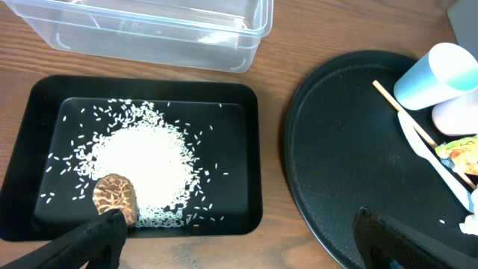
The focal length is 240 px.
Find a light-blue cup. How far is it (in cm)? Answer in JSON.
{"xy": [450, 67], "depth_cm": 34.7}
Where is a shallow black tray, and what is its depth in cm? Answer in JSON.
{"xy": [354, 167], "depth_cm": 34.4}
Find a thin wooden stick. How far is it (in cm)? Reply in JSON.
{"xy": [389, 97], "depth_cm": 38.5}
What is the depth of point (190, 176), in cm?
30.8
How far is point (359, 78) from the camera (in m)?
0.397
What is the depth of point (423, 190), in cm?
34.5
